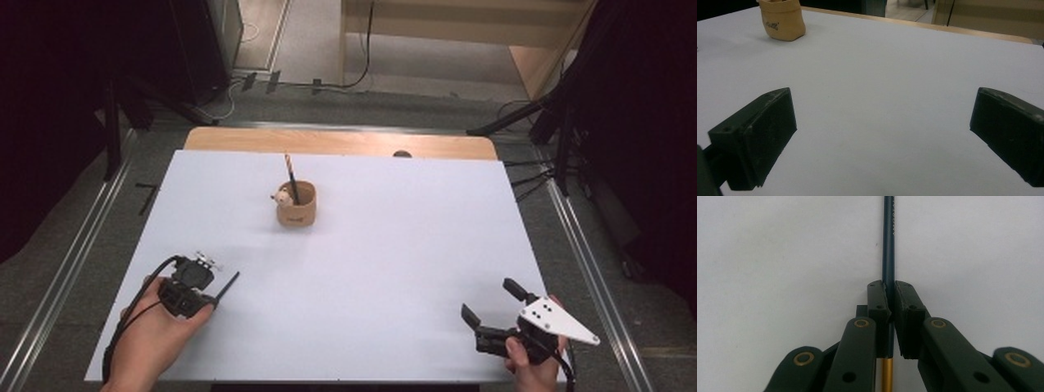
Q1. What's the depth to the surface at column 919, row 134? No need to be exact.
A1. Roughly 19 cm

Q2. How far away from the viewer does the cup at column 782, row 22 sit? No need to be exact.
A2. Roughly 35 cm

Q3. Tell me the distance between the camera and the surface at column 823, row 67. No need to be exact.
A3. Roughly 30 cm

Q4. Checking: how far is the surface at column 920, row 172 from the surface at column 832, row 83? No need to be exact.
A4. Roughly 17 cm

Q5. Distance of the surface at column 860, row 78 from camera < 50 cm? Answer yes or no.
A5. Yes

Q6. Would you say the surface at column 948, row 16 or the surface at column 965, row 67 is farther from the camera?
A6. The surface at column 948, row 16

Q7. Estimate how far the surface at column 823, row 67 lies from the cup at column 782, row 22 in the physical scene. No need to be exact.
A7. Roughly 15 cm

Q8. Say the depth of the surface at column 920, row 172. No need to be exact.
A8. Roughly 15 cm

